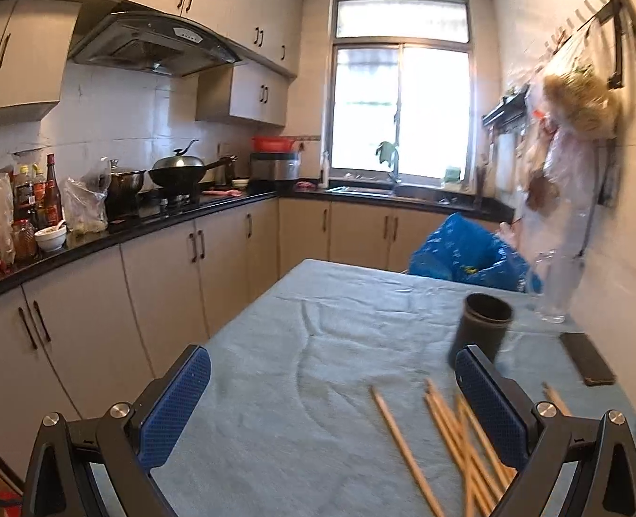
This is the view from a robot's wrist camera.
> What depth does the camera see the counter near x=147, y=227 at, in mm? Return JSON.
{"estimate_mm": 921}
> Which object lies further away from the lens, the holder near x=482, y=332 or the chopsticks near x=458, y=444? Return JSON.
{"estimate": "holder"}
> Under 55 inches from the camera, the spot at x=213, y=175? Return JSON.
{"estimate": false}
